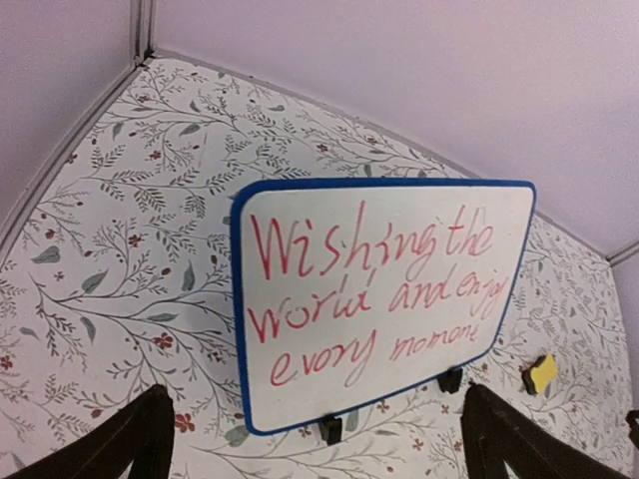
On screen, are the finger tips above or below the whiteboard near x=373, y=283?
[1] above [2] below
2
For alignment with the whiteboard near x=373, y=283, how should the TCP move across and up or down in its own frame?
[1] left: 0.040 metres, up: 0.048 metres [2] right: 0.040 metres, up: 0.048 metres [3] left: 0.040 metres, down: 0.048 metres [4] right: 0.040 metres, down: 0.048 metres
4
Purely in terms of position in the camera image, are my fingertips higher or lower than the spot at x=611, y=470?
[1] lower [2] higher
2
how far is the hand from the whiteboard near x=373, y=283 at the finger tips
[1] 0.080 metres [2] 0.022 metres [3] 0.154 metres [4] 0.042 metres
3
